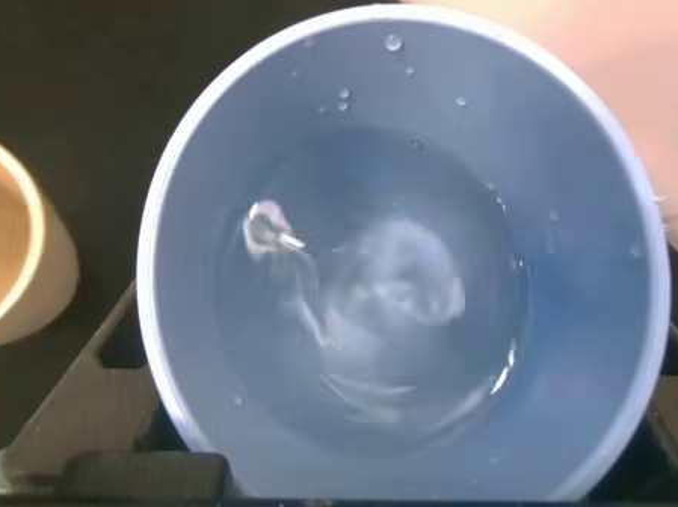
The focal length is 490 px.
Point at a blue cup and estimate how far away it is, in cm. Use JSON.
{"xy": [416, 74], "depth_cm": 9.2}
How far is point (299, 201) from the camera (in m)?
0.116
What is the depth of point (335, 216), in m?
0.122
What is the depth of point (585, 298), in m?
0.092
